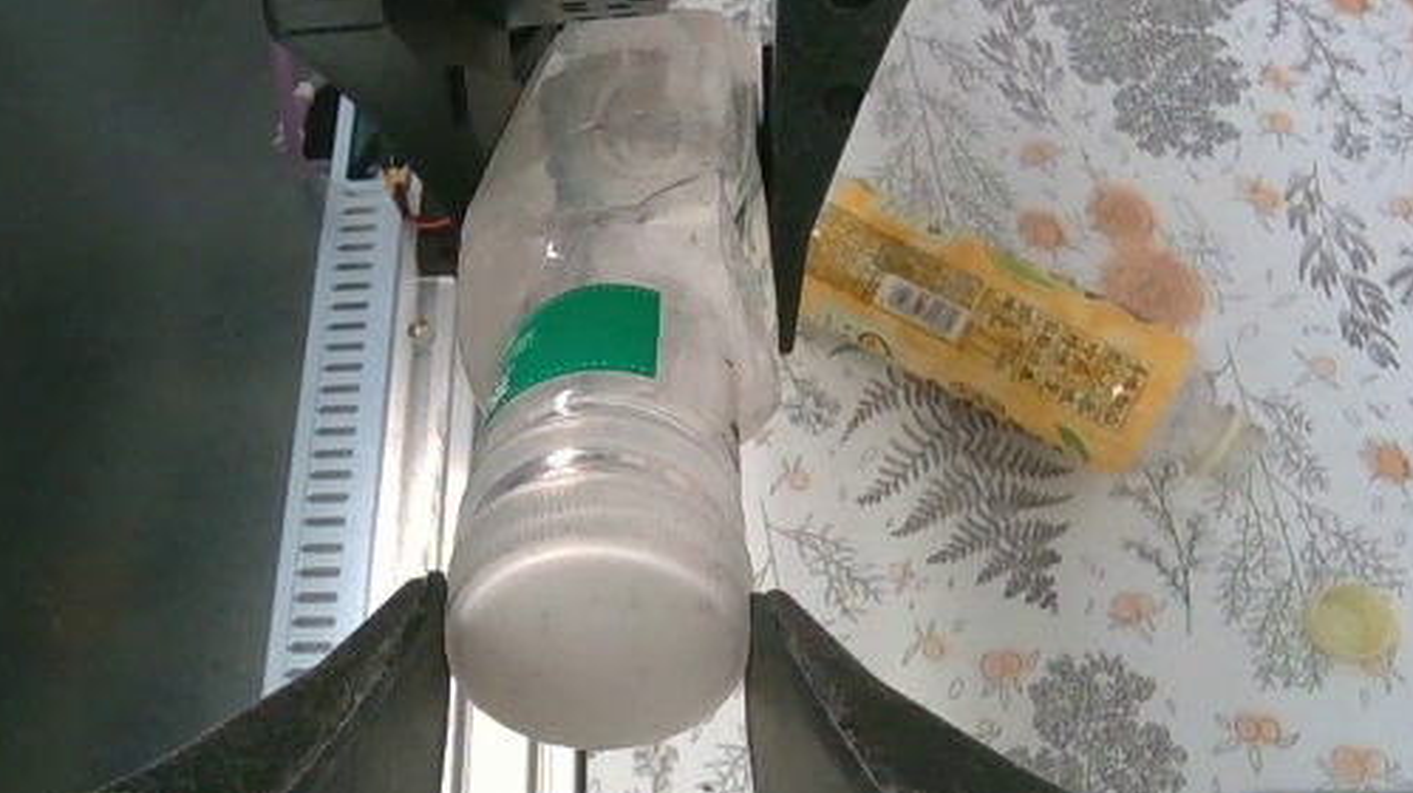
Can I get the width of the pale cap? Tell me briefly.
About 35 mm across.
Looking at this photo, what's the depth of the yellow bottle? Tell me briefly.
Maybe 436 mm.
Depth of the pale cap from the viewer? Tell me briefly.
Maybe 437 mm.
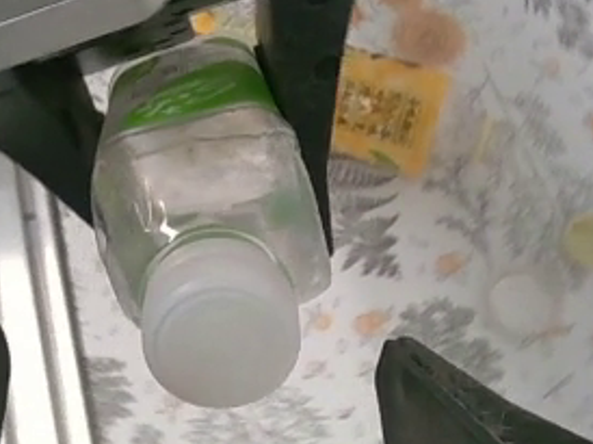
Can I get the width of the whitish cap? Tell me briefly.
About 42 mm across.
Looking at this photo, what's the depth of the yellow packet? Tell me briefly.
Maybe 467 mm.
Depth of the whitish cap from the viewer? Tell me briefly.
Maybe 482 mm.
